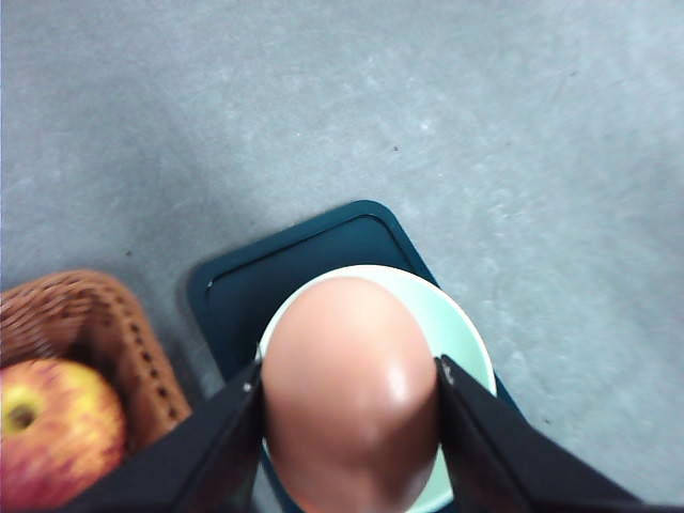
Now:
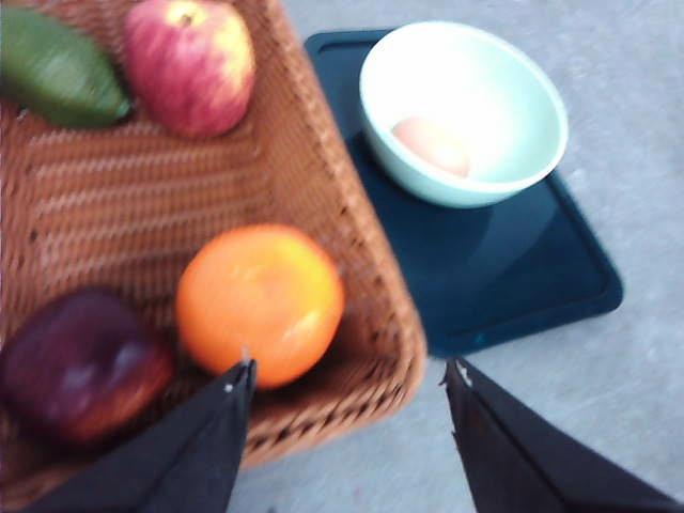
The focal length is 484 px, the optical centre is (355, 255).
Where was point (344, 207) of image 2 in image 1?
out of view
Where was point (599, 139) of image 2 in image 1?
[533, 299]
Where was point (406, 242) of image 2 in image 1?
out of view
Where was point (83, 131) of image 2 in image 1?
out of view
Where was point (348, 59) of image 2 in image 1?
[244, 285]
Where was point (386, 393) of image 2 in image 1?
out of view
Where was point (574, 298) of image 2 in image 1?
out of view
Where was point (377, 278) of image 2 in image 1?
out of view
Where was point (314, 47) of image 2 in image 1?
[202, 285]
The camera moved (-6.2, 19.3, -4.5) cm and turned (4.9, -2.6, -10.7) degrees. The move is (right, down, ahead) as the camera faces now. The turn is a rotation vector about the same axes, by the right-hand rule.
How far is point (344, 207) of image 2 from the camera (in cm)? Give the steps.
Match in image 1: out of view, so can't triangulate
Estimated depth ≈ 25.3 cm
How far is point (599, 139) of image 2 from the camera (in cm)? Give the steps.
Match in image 1: (533, 299)
Lens distortion: small
Corrected for the turn = (533, 299) rotated by (-4.9, 2.6, 10.7) degrees = (545, 378)
Parallax in y = 378 - 139 = 239 px
Pixels from centre = 378 - 255 = 123 px
Depth = (focal length · move down - pixels from centre · move ahead) / parallax = (484 · 19.3 - 123 · (-4.5)) / 239 = (9341.2 - (-553.5)) / 239 = 9894.7 / 239 = 41.4 cm
